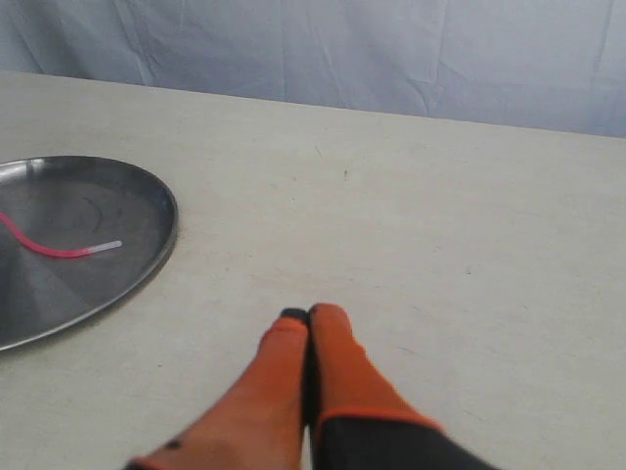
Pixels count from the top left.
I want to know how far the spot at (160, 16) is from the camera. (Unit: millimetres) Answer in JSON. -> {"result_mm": 892}
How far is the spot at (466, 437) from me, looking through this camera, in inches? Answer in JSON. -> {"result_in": 11.2}
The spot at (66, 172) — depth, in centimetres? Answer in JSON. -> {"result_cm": 51.5}
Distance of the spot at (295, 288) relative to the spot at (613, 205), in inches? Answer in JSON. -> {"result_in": 13.6}
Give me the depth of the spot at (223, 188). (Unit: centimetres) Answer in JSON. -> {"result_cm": 51.2}
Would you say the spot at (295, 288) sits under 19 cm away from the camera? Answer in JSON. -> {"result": false}
